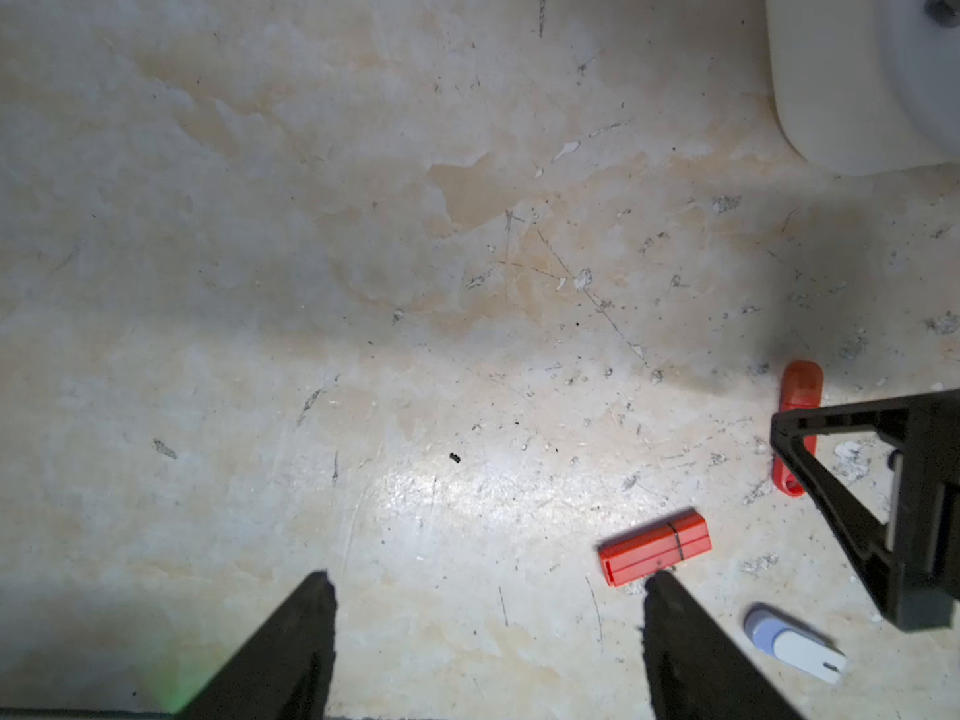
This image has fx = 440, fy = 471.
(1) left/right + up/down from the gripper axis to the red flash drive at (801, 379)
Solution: 14.5 centimeters to the right; 2.7 centimeters down
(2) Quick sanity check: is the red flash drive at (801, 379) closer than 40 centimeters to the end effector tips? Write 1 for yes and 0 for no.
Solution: 1
